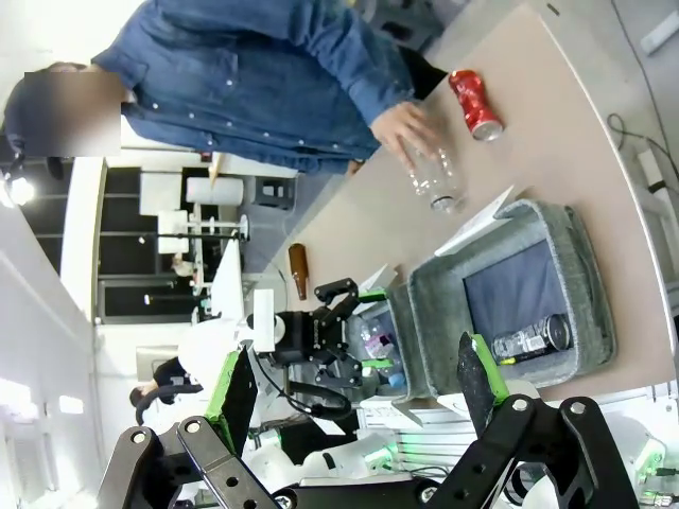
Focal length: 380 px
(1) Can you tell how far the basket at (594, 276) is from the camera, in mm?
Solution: 406
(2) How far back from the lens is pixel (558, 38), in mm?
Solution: 1200
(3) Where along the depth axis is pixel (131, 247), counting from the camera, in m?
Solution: 6.098
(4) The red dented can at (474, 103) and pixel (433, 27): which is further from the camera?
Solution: pixel (433, 27)
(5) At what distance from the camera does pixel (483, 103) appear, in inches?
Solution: 22.0
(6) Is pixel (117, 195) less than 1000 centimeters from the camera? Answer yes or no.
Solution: Yes
